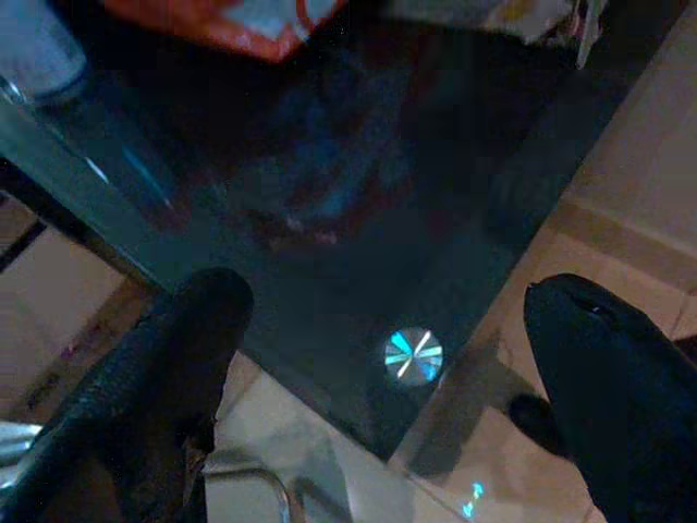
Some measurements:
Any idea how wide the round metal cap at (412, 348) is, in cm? From the image, the width of the round metal cap at (412, 348) is estimated at 2.8 centimeters.
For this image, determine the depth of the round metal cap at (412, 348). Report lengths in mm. The round metal cap at (412, 348) lies at roughly 220 millimeters from the camera.
